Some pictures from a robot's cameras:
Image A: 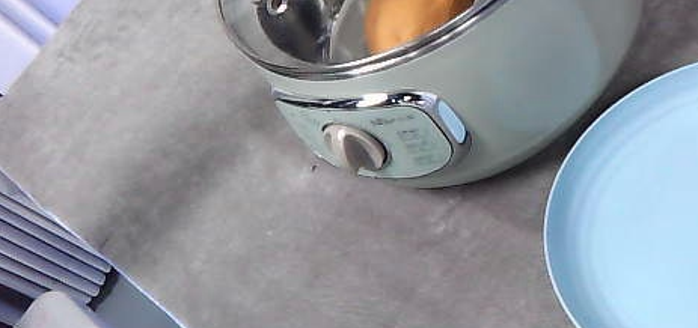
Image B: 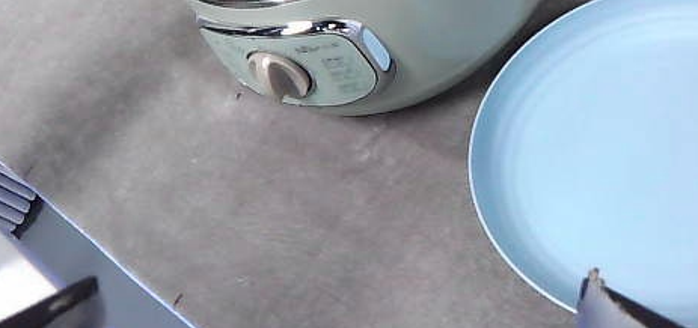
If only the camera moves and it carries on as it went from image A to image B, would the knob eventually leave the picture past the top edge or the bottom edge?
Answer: The top edge
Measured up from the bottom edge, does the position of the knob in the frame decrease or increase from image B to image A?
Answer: Decrease
